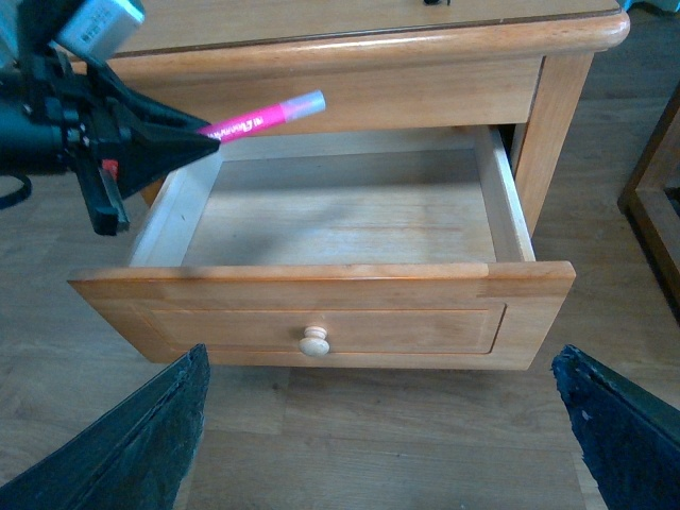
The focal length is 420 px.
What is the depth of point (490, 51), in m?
0.322
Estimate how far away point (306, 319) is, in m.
0.340
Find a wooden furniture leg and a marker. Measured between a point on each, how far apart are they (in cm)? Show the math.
Wooden furniture leg: pixel (648, 202), depth ≈ 74.2 cm
Marker: pixel (266, 116), depth ≈ 28.9 cm
Offset across the image ≈ 59.6 cm
Depth offset = 74.2 - 28.9 = 45.3 cm
Straight-line distance = sqrt(offset across the image^2 + depth offset^2) = sqrt(59.6^2 + 45.3^2) = 74.9 cm
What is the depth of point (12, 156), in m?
0.228
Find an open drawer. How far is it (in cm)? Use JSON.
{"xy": [319, 298], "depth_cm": 31.5}
